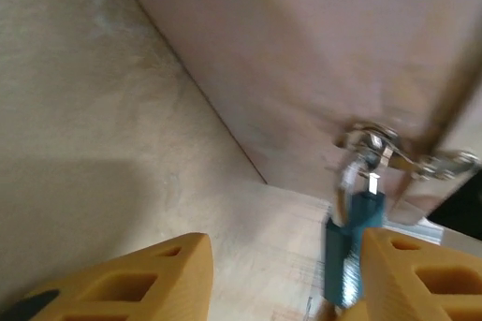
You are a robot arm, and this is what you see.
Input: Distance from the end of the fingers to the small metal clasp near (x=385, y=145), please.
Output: About 38 mm from the small metal clasp near (x=385, y=145).
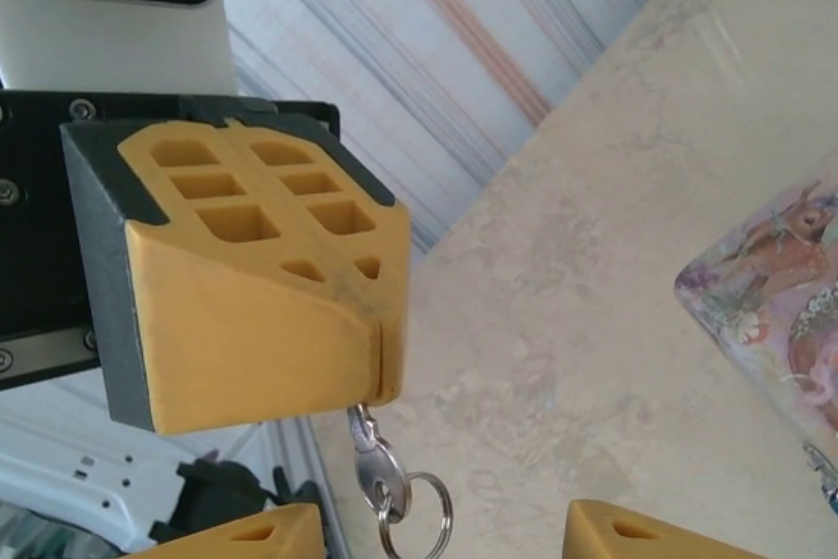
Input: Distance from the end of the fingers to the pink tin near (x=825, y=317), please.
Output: About 220 mm from the pink tin near (x=825, y=317).
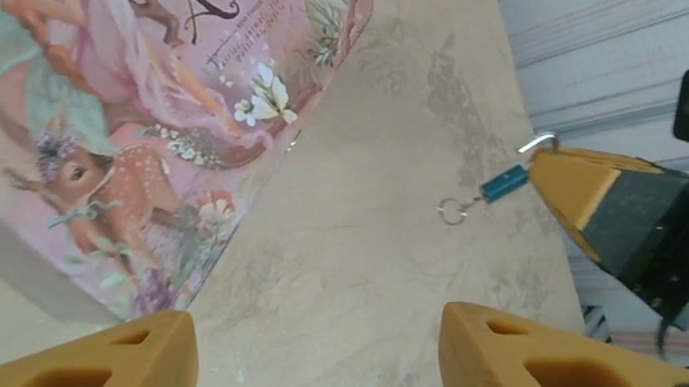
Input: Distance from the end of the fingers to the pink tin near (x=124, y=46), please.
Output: About 157 mm from the pink tin near (x=124, y=46).
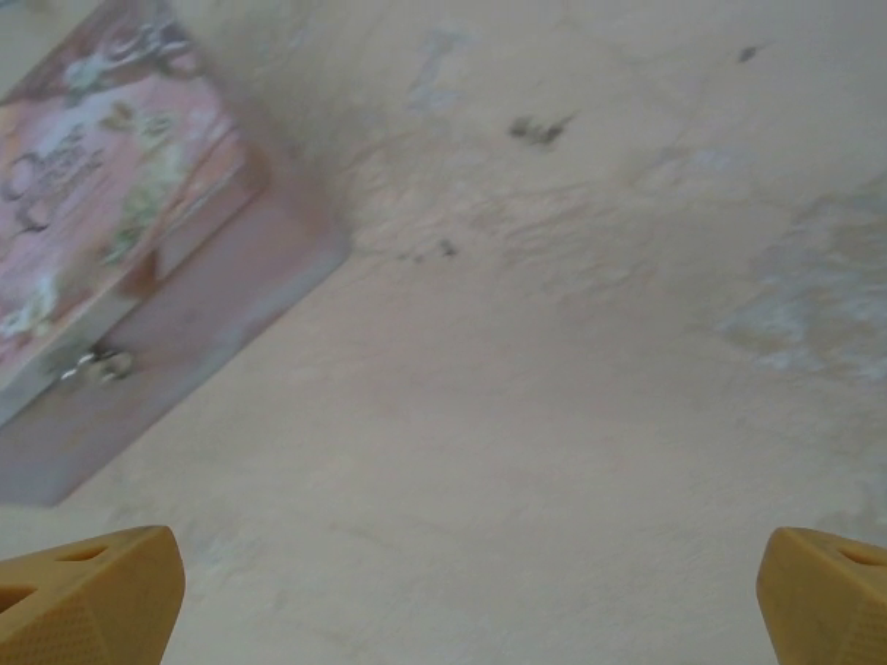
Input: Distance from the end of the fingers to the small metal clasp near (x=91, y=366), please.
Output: About 239 mm from the small metal clasp near (x=91, y=366).
